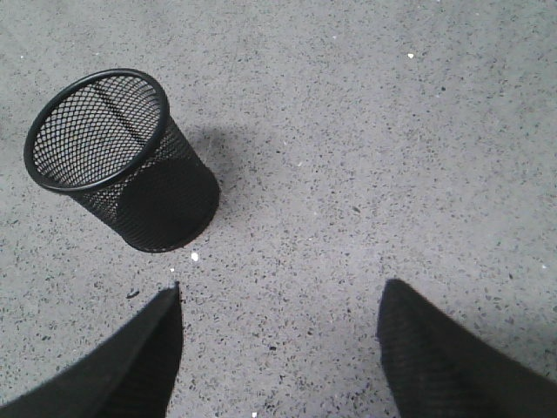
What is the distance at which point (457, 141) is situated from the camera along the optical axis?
11.90 inches

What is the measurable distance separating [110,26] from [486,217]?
1.345 feet

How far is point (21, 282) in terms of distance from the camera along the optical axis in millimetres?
318

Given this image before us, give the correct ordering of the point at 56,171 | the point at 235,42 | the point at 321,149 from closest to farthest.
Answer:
the point at 56,171 < the point at 321,149 < the point at 235,42

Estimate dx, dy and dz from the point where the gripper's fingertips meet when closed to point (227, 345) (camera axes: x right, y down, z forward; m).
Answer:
(-0.034, 0.058, 0.147)

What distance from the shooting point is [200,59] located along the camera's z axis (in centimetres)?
40.3

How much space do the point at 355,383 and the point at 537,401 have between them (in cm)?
19.4

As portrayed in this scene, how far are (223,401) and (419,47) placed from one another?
0.992ft

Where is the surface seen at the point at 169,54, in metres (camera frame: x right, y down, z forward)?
(-0.109, -0.141, 0.415)

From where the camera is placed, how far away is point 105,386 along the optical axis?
7.0 centimetres

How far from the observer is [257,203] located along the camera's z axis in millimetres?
311

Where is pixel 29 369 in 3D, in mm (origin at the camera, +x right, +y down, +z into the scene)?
(-167, 112, 283)

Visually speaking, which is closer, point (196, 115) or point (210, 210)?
point (210, 210)

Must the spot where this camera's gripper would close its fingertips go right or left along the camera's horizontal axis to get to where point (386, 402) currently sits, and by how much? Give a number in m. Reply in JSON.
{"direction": "right", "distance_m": 0.056}

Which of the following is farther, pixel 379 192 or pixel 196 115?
pixel 196 115

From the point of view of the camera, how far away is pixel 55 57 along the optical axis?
0.448m

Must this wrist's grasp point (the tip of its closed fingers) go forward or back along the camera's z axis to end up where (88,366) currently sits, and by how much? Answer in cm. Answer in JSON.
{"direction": "back", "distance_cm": 4.0}

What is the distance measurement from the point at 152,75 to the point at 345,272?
0.266m

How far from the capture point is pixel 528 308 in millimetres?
240

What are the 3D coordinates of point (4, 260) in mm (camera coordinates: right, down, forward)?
(-213, 47, 331)

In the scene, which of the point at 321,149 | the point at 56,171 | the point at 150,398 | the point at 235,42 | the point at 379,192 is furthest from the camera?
the point at 235,42

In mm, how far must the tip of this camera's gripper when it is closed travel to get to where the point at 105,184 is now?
147

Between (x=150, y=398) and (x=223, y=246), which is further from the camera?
(x=223, y=246)

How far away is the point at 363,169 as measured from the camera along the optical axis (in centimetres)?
30.7

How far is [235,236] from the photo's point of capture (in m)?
0.302

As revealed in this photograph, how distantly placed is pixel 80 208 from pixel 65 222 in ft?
0.049

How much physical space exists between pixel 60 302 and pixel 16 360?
44 mm
